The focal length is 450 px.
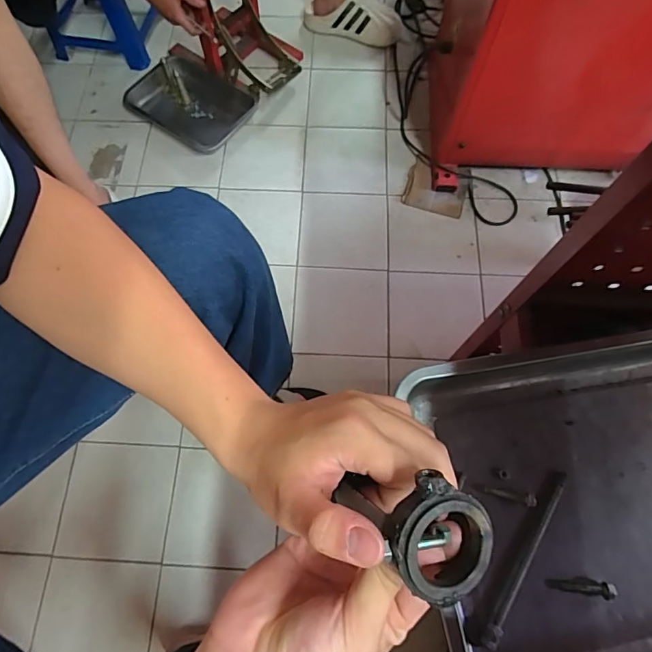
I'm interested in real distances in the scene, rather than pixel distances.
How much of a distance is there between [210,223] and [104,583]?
70.8 centimetres

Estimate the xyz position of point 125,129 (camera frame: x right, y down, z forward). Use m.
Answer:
(-0.497, -0.486, 1.075)

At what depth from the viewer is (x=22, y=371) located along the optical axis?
13.87 inches

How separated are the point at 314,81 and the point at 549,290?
910 mm

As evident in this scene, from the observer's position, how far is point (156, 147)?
104.6cm

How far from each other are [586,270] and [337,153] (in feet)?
2.446

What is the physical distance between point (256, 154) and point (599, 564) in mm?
1007

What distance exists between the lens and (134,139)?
1054 mm

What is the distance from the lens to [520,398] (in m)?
0.470

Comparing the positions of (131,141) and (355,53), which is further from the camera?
(355,53)

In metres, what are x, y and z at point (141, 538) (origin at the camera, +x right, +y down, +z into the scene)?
(-0.335, 0.380, 0.798)

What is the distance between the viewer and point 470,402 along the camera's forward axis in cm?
46.8

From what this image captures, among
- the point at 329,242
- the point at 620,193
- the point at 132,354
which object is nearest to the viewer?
the point at 132,354

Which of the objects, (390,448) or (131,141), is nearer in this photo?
(390,448)

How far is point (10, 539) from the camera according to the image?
2.567 ft

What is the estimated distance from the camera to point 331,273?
3.210ft

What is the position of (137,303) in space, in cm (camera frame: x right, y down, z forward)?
(-12.6, -1.6, 29.0)

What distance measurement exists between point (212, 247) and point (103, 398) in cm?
16.9

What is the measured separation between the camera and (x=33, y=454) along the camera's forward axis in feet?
1.300

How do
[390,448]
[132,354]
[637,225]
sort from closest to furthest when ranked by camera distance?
[390,448], [132,354], [637,225]

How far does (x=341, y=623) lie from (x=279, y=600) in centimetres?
4.1

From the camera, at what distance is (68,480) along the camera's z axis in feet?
2.692
